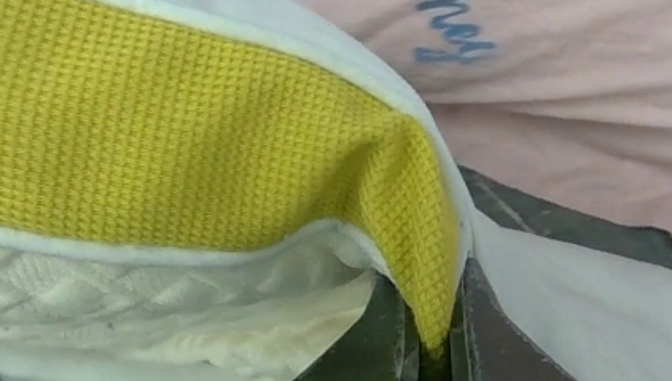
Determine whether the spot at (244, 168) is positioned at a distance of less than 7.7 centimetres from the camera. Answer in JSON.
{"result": false}
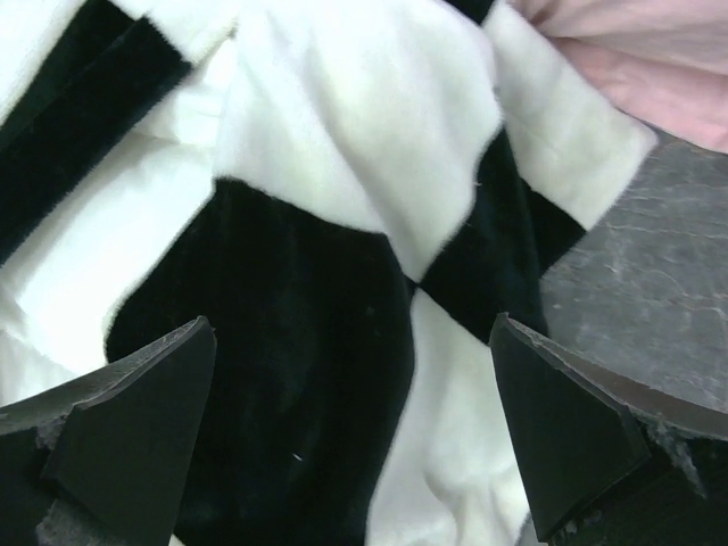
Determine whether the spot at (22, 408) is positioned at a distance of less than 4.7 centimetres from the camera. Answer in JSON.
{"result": false}
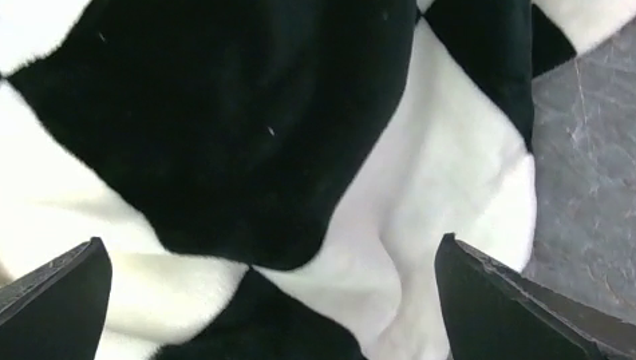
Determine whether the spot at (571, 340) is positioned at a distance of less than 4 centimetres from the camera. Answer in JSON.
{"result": false}
